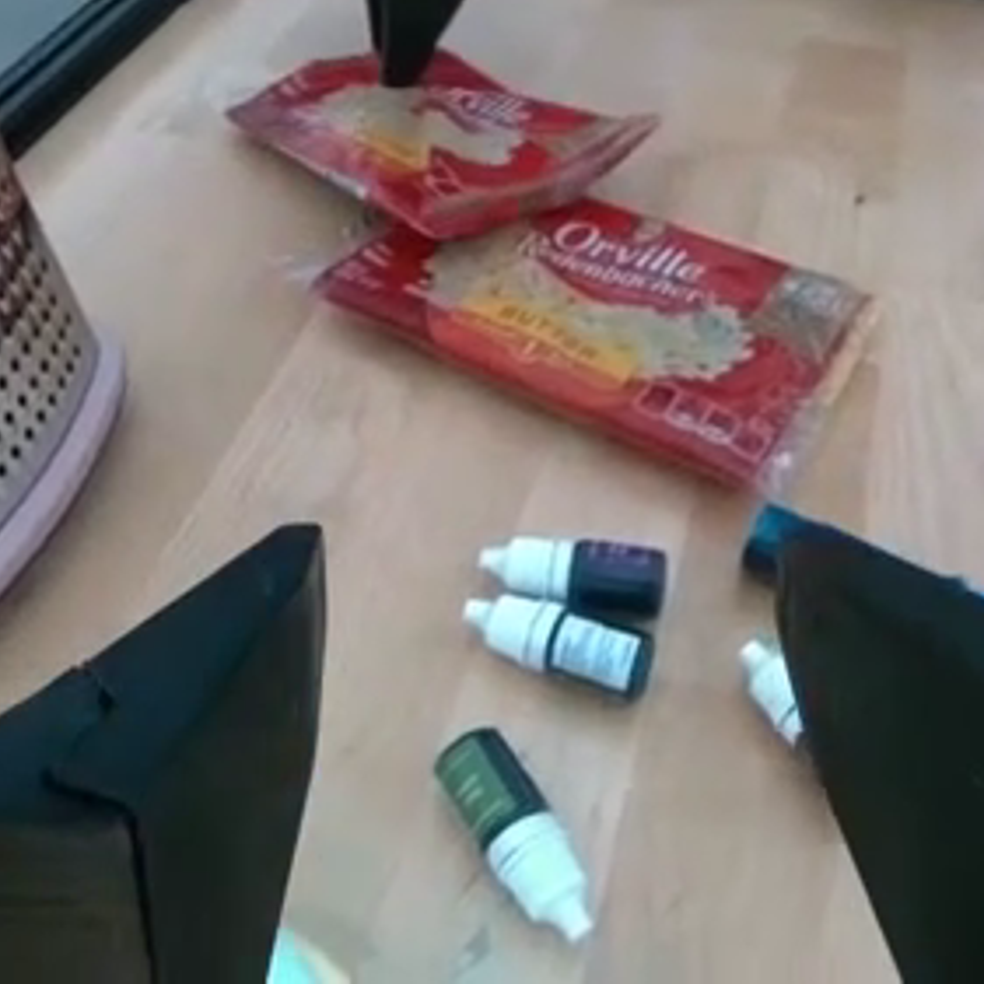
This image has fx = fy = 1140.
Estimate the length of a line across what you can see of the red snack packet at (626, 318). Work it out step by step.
Actual size: about 15.9 cm
Edges: (402, 228), (828, 399)
Size in the image = sqrt((828 - 402)^2 + (399 - 228)^2) = 459 px
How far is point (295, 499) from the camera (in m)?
0.338
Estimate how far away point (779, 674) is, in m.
0.275
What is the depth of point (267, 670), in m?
0.082
